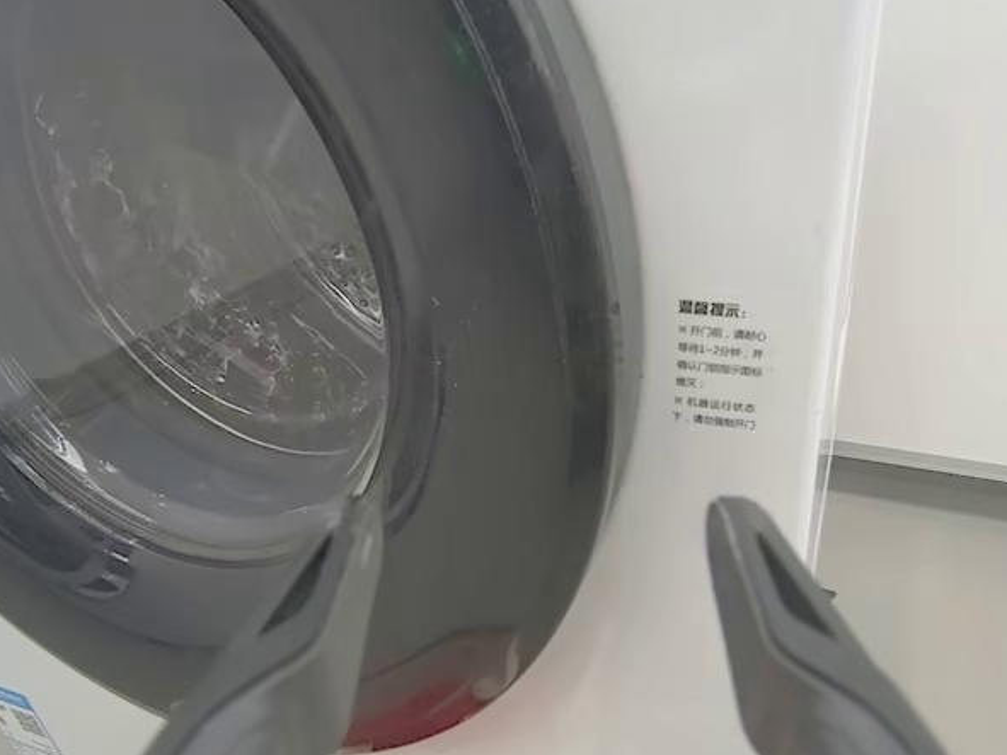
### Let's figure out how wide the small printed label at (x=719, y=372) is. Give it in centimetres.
2.8

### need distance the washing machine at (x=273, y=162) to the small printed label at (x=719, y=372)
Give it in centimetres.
19.7

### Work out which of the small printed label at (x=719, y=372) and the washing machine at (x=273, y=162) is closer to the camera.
small printed label

